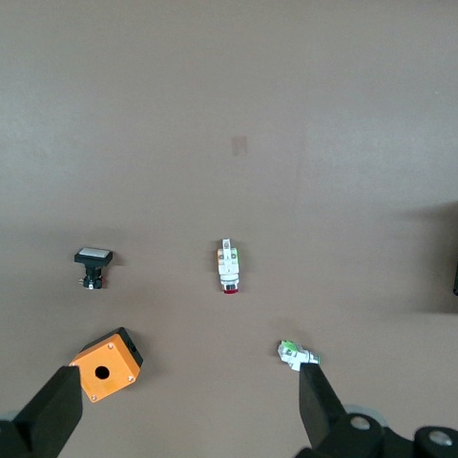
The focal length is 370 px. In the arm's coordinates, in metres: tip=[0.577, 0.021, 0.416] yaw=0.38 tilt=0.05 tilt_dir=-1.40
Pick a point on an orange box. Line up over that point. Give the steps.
Orange box: at (110, 362)
Spot straight below the gripper: (212, 235)
Offset right in the image ≈ -0.153 m
Offset up in the image ≈ -0.176 m
Image right, in the arm's axes = (cos(yaw), sin(yaw)) = (cos(0.38), sin(0.38)) = (0.929, 0.371)
Image up, in the arm's axes = (-sin(yaw), cos(yaw)) = (-0.371, 0.929)
Move = offset right · image right + offset up · image up = -0.153 · (0.929, 0.371) + (-0.176) · (-0.371, 0.929) = (-0.077, -0.220) m
Target = tip + move = (0.577, 0.021) + (-0.077, -0.220) = (0.500, -0.199) m
Distance to move = √((-0.077)² + (-0.220)²) = 0.233 m
Lined up before moving (within 0.02 m)? 0.233 ≥ 0.02, so no
